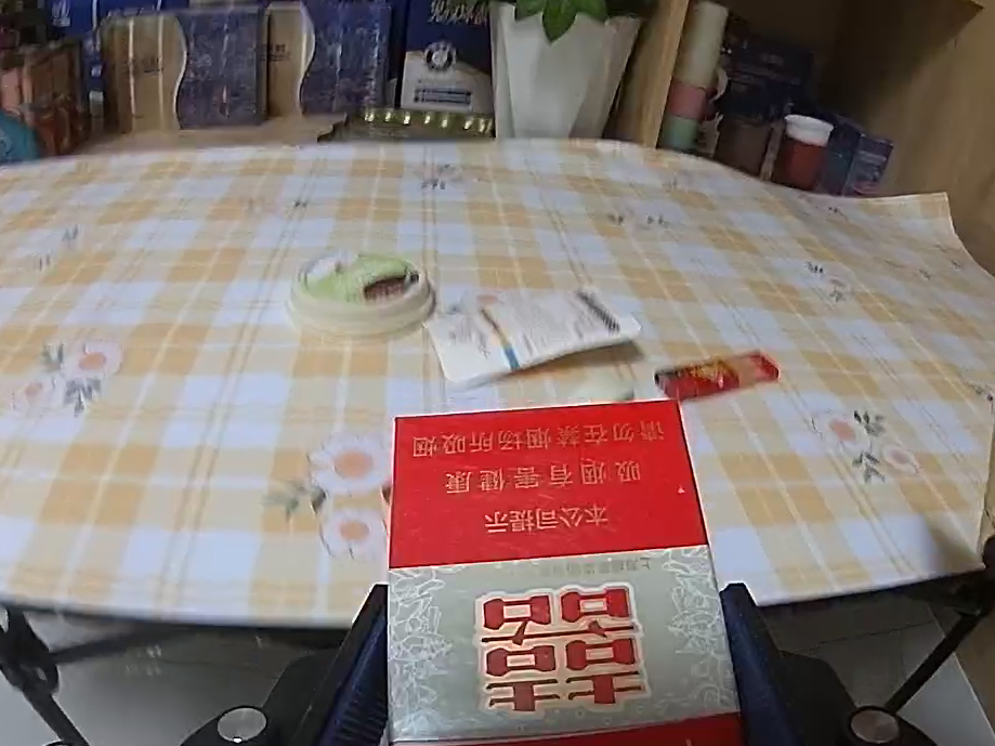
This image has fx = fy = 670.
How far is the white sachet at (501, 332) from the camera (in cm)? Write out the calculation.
Physical size: about 10.1 cm
Edge pixels: (434, 351), (604, 303)
Apparent size = sqrt((604 - 434)^2 + (351 - 303)^2) = 177 px
Distance = focal length * physical size / apparent size = 670 * 10.1 / 177 = 38.2 cm
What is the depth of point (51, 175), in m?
0.496
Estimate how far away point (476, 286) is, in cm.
41.8
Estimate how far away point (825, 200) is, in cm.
77.5
